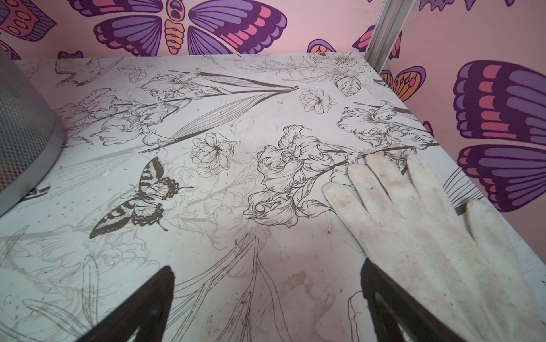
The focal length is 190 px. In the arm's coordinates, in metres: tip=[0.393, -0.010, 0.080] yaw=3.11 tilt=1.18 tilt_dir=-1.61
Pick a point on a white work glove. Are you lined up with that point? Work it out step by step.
White work glove: at (459, 274)
Going straight down, the gripper lands at: (267, 302)
Gap right in the image ~ 0.157 m
Gap up in the image ~ 0.019 m
Image right, in the arm's axes = (cos(yaw), sin(yaw)) = (cos(3.11), sin(3.11)) = (-1.000, 0.032)
Image up, in the arm's axes = (-sin(yaw), cos(yaw)) = (-0.032, -1.000)
Move = gap right * image right + gap up * image up = 0.157 * (-1.000, 0.032) + 0.019 * (-0.032, -1.000) = (-0.158, -0.014) m
New position = tip + move = (0.393, -0.010) + (-0.158, -0.014) = (0.235, -0.024) m
Length of the move = sqrt((-0.158)**2 + (-0.014)**2) = 0.159 m
Lined up (within 0.02 m)? 0.159 >= 0.02, so no
